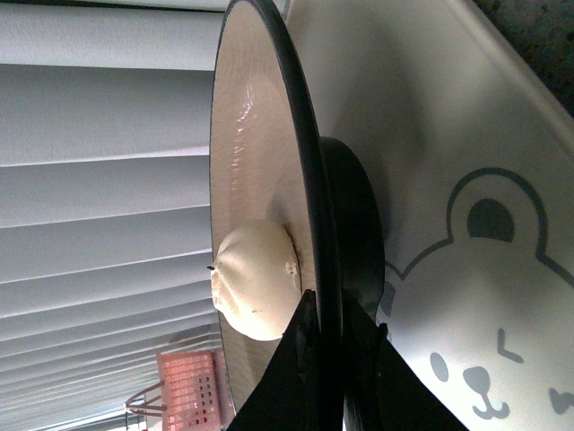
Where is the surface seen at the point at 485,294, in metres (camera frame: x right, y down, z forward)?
(0.060, 0.023, 0.107)

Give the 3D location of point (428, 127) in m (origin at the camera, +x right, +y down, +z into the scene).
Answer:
(0.049, -0.032, 0.123)

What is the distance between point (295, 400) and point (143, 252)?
0.552 m

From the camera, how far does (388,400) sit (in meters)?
0.062

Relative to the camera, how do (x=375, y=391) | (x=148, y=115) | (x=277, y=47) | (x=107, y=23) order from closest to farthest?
(x=375, y=391) < (x=277, y=47) < (x=107, y=23) < (x=148, y=115)

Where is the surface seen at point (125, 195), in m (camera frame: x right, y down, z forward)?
(-0.193, -0.029, 0.424)

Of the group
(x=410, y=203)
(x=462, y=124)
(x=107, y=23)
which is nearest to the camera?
(x=462, y=124)

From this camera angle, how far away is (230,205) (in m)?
0.254

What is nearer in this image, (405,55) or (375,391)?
(375,391)

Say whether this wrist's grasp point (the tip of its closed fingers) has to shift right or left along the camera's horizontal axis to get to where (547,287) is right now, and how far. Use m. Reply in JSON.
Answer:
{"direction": "right", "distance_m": 0.057}

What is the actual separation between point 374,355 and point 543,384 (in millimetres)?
56

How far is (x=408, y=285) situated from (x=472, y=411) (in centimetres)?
4.7

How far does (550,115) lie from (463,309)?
2.49 inches

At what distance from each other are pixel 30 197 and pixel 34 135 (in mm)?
122

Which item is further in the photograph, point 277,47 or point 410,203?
point 410,203

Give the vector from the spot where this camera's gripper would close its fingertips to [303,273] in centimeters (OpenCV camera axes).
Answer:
(-0.1, 0.1, 5.7)

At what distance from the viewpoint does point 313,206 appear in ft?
0.245

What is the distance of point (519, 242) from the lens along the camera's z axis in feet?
0.312

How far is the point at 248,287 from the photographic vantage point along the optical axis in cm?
15.3

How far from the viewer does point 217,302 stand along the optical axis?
167 millimetres

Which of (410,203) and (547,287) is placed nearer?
(547,287)

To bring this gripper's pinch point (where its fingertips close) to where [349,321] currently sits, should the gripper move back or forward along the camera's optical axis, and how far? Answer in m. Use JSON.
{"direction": "back", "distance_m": 0.019}

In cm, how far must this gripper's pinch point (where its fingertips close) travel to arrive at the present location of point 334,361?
2.5

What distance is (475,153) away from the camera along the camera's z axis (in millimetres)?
105

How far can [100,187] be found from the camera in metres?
0.410

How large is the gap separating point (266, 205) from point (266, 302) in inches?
3.16

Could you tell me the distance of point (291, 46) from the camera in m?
0.085
